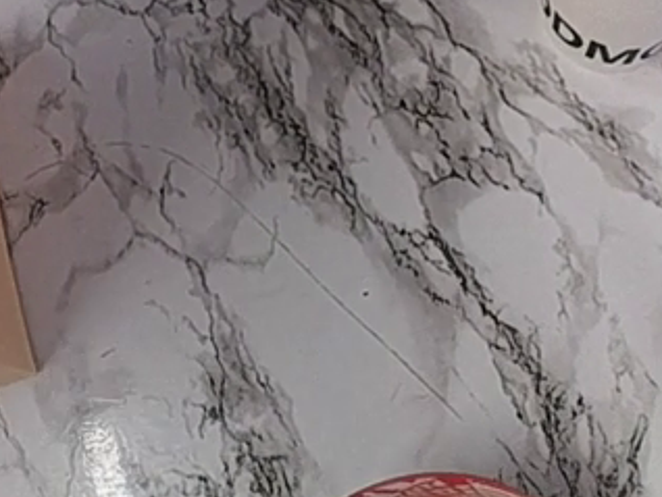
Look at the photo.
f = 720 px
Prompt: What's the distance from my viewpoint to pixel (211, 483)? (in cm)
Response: About 30.1 centimeters

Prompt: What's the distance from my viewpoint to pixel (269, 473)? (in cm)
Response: About 29.9 centimeters

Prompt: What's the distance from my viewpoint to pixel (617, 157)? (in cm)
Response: About 30.9 centimeters

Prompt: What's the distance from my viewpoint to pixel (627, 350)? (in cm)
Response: About 29.1 centimeters

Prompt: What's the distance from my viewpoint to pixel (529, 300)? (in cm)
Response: About 30.1 centimeters

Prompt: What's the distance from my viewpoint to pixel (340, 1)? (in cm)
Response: About 34.5 centimeters

